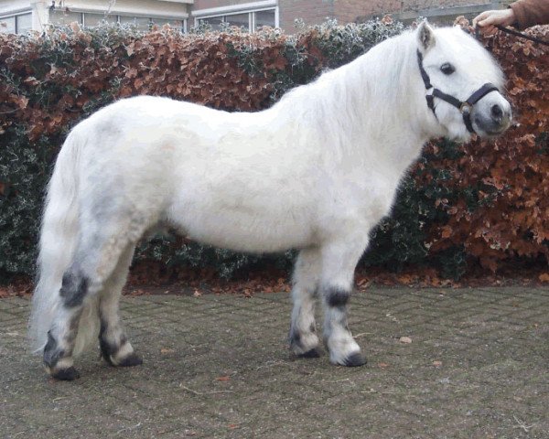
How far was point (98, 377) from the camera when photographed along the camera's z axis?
451cm

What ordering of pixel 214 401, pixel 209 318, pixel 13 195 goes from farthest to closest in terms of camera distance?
1. pixel 13 195
2. pixel 209 318
3. pixel 214 401

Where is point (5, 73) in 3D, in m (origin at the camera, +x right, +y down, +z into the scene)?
(-2.71, -1.47, 7.06)

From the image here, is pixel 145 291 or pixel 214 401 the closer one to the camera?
pixel 214 401

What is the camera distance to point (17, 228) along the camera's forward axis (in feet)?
23.8

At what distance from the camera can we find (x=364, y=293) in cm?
706

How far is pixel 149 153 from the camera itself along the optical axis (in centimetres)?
430

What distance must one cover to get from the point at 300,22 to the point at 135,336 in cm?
355

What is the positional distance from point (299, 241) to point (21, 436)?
6.48ft

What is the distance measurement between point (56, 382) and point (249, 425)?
143cm

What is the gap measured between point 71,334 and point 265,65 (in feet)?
12.0

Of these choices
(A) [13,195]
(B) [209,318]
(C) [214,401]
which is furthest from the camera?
(A) [13,195]

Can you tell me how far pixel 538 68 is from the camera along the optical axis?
682 centimetres

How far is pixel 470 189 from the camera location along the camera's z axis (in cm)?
702

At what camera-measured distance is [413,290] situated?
7.16m

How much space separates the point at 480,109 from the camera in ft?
13.4

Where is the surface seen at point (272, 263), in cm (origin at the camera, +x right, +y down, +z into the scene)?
(-2, 47, 749)

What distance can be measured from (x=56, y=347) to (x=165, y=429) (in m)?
1.09

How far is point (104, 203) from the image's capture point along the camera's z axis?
4270mm

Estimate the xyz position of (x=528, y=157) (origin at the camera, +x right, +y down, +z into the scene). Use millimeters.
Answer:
(2522, -613, 6969)

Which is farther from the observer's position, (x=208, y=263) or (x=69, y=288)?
(x=208, y=263)

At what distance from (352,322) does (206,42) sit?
3.12 meters

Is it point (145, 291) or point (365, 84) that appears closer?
point (365, 84)
